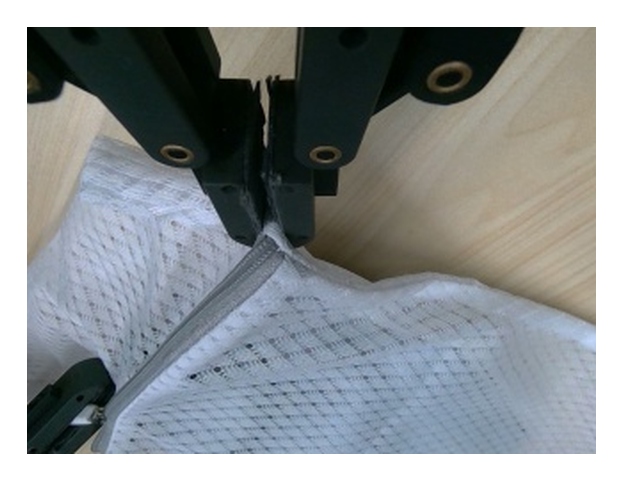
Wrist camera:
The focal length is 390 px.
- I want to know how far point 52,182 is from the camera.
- 17.2cm
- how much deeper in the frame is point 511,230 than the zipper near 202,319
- 3.2cm
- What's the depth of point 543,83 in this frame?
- 12.9cm
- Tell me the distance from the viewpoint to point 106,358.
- 17.4cm
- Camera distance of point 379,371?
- 16.5cm
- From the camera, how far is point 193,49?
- 6.7cm
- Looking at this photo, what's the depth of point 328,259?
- 18.1cm
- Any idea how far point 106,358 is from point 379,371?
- 12.3cm
